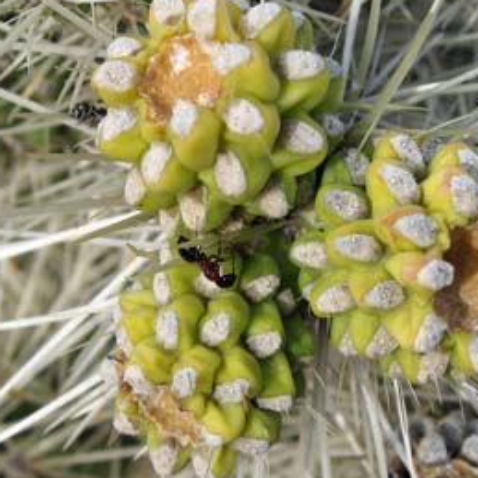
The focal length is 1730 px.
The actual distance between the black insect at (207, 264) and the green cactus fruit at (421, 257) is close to 2.8 cm.
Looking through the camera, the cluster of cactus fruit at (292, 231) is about 20.8 cm away.
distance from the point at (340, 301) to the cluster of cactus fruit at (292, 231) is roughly 1.7 cm
